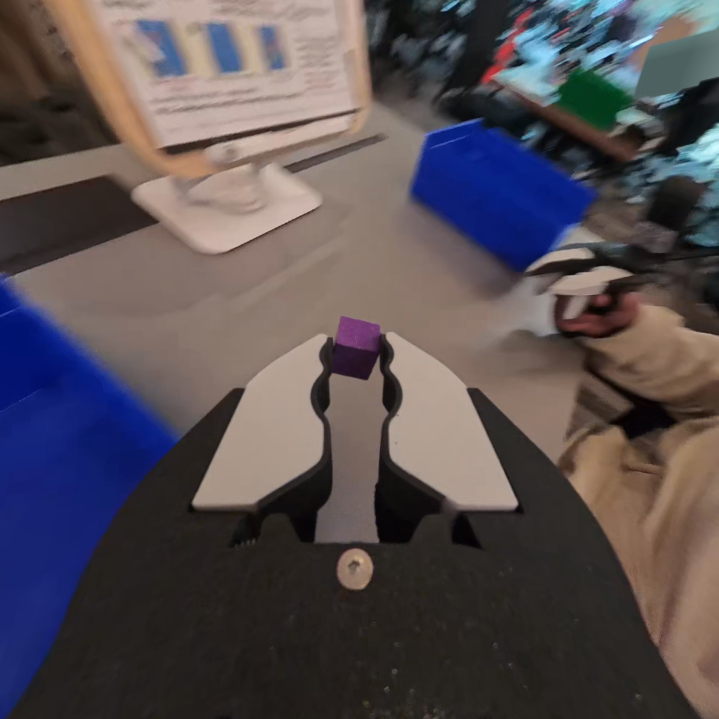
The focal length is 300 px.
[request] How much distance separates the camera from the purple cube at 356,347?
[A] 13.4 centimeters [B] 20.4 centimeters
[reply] [A]
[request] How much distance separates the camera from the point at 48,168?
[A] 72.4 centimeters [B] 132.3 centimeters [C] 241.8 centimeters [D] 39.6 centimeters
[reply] [D]
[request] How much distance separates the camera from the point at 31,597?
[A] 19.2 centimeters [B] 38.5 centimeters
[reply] [A]
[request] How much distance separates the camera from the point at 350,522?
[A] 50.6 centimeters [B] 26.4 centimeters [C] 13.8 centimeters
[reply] [B]
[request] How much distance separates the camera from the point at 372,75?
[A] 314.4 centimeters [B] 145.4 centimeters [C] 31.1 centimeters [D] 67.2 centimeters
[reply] [A]
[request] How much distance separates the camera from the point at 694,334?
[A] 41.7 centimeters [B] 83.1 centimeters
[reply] [A]
